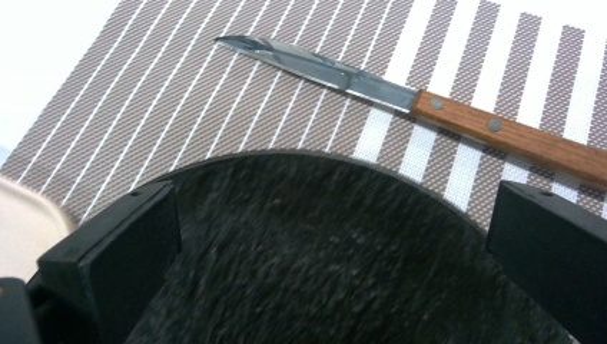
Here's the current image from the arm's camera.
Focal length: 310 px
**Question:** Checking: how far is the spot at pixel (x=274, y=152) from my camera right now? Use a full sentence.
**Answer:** In camera coordinates, the spot at pixel (x=274, y=152) has a depth of 0.122 m.

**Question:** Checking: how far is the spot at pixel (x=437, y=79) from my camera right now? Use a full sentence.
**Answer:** In camera coordinates, the spot at pixel (x=437, y=79) has a depth of 0.158 m.

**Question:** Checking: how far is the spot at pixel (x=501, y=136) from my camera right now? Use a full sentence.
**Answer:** In camera coordinates, the spot at pixel (x=501, y=136) has a depth of 0.138 m.

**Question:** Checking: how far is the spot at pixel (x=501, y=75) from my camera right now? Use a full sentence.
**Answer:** In camera coordinates, the spot at pixel (x=501, y=75) has a depth of 0.159 m.

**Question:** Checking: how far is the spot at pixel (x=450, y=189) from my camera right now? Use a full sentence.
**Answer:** In camera coordinates, the spot at pixel (x=450, y=189) has a depth of 0.142 m.

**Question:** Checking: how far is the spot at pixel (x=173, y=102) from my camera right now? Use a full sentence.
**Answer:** In camera coordinates, the spot at pixel (x=173, y=102) has a depth of 0.156 m.

